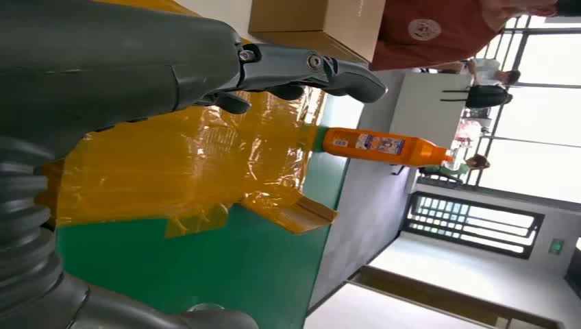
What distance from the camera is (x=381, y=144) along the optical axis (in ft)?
2.415
